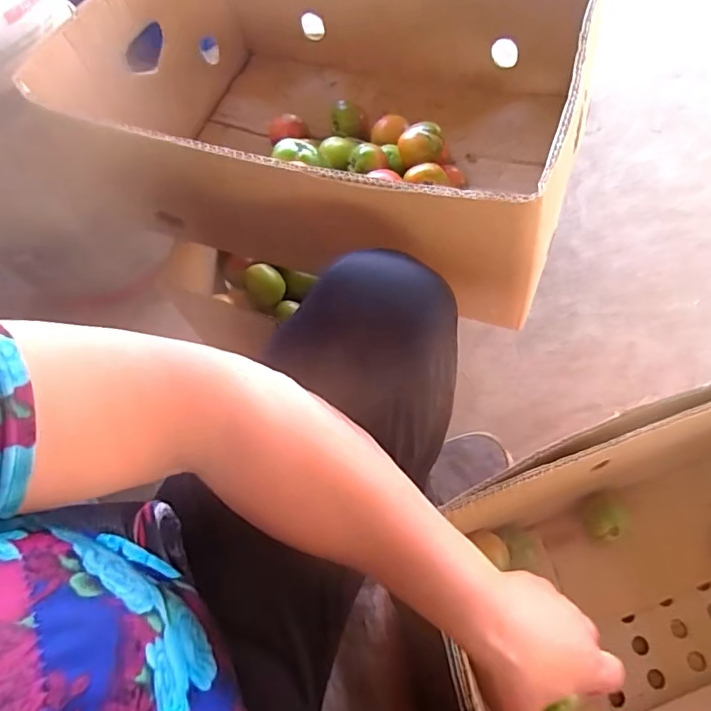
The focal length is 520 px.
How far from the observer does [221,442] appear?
0.267m

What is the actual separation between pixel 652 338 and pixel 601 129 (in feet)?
1.471

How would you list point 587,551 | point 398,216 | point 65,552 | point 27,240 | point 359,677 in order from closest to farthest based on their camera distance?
1. point 65,552
2. point 398,216
3. point 359,677
4. point 587,551
5. point 27,240

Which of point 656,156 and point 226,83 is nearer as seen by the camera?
point 226,83

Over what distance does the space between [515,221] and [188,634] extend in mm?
312

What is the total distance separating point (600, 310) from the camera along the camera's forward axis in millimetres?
745

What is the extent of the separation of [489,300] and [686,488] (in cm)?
37.3

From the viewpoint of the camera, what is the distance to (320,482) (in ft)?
0.922

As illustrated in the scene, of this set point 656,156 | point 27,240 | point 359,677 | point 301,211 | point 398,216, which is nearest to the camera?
point 398,216

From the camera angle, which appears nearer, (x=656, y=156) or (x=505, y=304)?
(x=505, y=304)

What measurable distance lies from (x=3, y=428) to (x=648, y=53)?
1.129m

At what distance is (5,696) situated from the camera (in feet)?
0.609

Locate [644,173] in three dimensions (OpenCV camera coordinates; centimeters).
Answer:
(52.1, -32.9, 84.8)

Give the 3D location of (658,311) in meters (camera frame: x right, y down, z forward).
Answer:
(0.457, -0.068, 0.724)

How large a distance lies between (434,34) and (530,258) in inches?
16.62

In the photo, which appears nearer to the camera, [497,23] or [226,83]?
[497,23]

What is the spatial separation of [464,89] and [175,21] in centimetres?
38.1

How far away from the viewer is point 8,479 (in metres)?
0.216

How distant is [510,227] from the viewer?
0.356 metres

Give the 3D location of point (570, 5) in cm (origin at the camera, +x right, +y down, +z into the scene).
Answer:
(24.1, -39.3, 51.9)

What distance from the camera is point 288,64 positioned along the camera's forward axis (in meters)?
0.735

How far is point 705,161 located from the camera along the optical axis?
2.759 ft

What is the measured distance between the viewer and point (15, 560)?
0.214 meters
